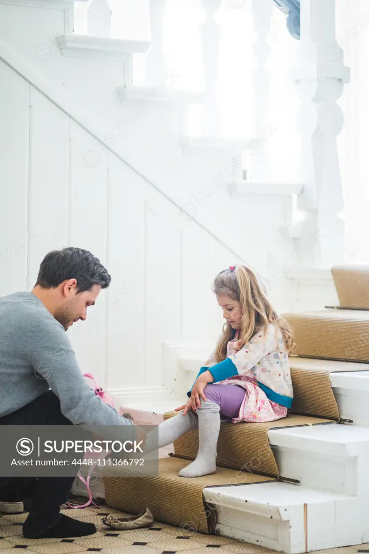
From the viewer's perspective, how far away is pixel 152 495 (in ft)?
13.8

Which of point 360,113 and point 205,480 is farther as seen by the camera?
point 360,113

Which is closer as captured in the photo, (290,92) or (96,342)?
(96,342)

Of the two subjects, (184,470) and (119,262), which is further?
(119,262)

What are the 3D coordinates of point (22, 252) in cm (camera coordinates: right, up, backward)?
(-61, 9, -524)

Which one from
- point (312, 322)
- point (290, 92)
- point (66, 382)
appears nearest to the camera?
point (66, 382)

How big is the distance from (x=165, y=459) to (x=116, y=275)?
1.06 m

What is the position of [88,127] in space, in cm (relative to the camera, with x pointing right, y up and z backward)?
(-38, 59, -548)

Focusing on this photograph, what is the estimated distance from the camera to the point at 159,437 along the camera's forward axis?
424cm

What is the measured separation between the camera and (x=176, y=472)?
4.32 m

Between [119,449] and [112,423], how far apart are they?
488mm

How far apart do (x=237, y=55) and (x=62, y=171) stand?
1.21 m

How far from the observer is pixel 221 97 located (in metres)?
6.10

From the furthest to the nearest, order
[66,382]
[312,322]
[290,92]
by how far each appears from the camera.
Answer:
[290,92] > [312,322] > [66,382]

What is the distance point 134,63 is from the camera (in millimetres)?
5949

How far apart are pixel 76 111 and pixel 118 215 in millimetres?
451

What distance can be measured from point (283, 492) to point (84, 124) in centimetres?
214

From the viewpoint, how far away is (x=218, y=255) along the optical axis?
592 centimetres

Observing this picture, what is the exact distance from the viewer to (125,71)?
5.58 m

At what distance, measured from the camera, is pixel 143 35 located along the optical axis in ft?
19.8

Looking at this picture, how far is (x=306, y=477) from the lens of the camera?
3.98 meters

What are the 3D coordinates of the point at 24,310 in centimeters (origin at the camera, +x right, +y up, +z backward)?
(-43, -9, -375)

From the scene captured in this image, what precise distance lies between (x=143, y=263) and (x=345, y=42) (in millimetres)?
2824
